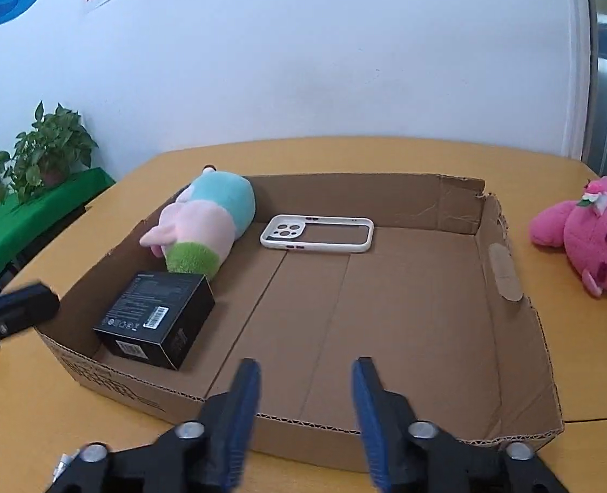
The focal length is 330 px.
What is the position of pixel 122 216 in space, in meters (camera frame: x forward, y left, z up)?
(0.664, 0.398, 0.075)

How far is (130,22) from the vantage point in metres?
0.78

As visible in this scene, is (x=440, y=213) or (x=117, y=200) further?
(x=117, y=200)

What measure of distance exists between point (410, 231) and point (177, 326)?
12.61 inches

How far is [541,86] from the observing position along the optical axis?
2.028 feet

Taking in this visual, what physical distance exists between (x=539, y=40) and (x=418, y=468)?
93.6 cm

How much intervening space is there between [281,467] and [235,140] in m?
0.92

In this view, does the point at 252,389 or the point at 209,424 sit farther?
the point at 252,389

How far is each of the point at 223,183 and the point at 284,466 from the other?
343mm

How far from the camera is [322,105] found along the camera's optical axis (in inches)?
33.07

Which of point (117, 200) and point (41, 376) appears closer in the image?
point (41, 376)

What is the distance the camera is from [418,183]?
0.42 meters

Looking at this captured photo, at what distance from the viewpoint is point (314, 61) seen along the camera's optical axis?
0.77m

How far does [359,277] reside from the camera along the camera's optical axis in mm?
380

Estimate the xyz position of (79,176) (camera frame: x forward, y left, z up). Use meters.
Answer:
(1.092, 0.883, 0.300)

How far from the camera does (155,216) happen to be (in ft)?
1.38

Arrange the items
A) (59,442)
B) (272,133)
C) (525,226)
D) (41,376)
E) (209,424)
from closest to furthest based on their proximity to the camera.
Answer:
(209,424) < (59,442) < (41,376) < (525,226) < (272,133)

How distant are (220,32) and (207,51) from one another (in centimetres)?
7.2

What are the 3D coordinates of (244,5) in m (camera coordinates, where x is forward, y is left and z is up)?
(0.714, 0.153, 0.649)

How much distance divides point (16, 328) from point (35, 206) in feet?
4.00

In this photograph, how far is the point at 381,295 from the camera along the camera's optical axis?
1.151 ft

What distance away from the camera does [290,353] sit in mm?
303

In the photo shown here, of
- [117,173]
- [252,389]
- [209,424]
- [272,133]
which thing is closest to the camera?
[209,424]
